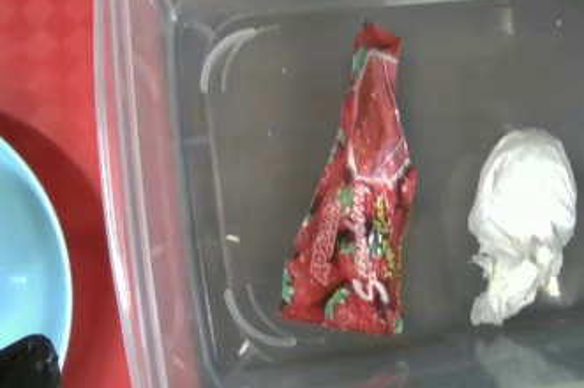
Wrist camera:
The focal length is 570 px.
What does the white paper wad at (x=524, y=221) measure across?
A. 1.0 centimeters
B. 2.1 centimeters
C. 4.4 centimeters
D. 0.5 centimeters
C. 4.4 centimeters
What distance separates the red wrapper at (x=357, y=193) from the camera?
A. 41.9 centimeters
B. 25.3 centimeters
B. 25.3 centimeters
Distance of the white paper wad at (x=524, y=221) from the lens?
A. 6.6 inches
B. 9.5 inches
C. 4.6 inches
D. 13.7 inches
B. 9.5 inches
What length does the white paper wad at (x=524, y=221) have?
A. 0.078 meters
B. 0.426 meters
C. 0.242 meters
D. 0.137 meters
A. 0.078 meters
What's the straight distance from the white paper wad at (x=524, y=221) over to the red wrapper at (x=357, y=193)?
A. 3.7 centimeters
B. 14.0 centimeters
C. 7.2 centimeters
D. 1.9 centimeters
C. 7.2 centimeters
